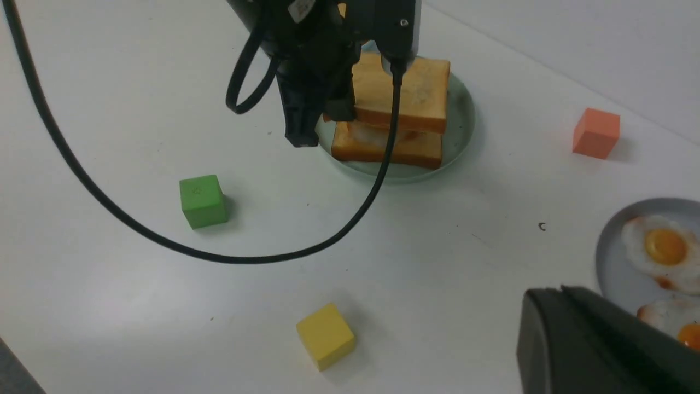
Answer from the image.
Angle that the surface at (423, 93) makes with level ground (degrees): 1
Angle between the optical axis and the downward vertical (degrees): 33
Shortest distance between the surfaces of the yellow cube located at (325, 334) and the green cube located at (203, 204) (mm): 136
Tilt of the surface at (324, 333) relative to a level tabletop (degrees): 0
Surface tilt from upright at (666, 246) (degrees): 85
